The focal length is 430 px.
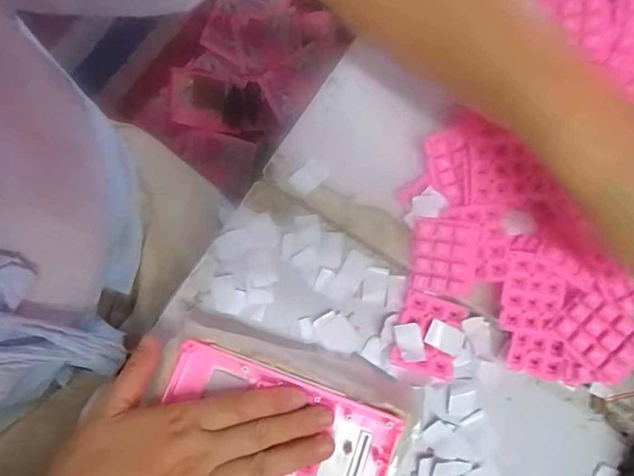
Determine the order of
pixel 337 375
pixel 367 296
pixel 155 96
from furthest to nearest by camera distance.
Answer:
1. pixel 155 96
2. pixel 367 296
3. pixel 337 375

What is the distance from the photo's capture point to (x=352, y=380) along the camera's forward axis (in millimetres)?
314

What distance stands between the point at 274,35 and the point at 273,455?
98.4 centimetres

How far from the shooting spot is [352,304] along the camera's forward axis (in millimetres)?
353

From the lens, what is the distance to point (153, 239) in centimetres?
42.8

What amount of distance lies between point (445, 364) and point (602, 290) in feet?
0.427

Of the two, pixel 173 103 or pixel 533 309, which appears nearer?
pixel 533 309

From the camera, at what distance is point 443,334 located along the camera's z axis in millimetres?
334

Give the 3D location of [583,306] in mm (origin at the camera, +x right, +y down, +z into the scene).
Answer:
(203, 52, 318)

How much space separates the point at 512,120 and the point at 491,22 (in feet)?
0.166

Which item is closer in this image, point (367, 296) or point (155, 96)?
point (367, 296)

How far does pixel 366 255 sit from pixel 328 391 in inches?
4.47

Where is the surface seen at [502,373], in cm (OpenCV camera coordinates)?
(14.9, 10.8, 33.8)

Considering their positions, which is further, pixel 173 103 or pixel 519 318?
pixel 173 103

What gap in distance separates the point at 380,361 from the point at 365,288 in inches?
2.35

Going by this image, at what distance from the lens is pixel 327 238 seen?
0.362m

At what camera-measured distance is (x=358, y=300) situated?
35.3 cm

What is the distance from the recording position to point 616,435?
0.328 meters

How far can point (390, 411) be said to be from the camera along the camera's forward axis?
0.303 meters

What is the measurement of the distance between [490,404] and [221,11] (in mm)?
1037

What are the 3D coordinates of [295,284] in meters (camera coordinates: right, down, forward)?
(-0.018, 0.039, 0.356)

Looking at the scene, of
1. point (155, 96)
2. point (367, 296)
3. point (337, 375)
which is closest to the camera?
point (337, 375)

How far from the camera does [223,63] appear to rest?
1.082m
